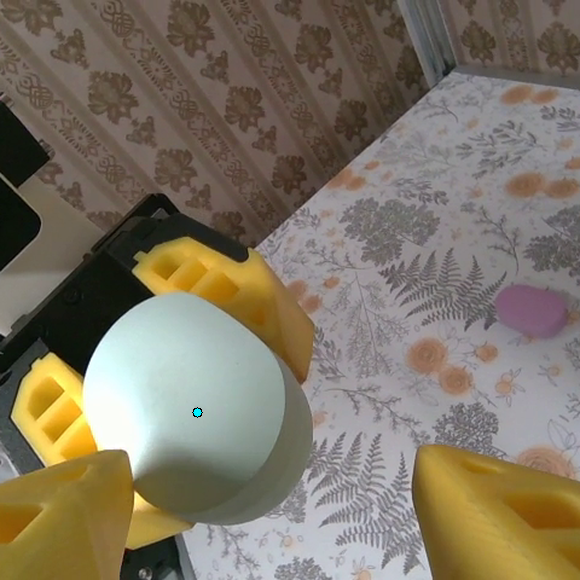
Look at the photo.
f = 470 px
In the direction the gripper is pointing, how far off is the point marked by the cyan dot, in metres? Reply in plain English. The approach-axis offset between the TCP and the point marked by the cyan dot is 0.006 m.
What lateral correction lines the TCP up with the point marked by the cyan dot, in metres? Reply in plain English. The horizontal offset in the image from the tool tip to the point marked by the cyan dot is 0.015 m to the left.
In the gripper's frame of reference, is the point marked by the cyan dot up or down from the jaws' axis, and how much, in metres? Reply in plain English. The up/down offset of the point marked by the cyan dot from the tool axis, in the gripper's frame, is 0.009 m up.
